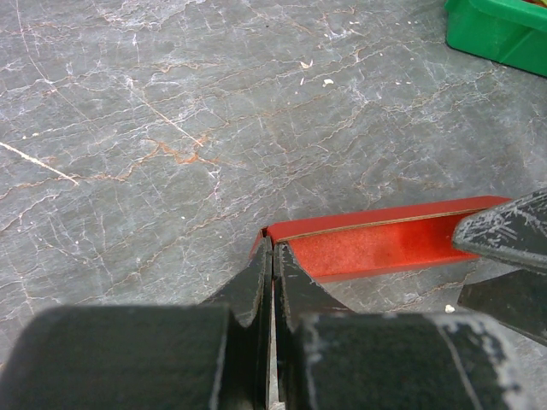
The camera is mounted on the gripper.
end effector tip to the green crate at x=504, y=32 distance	292 mm.
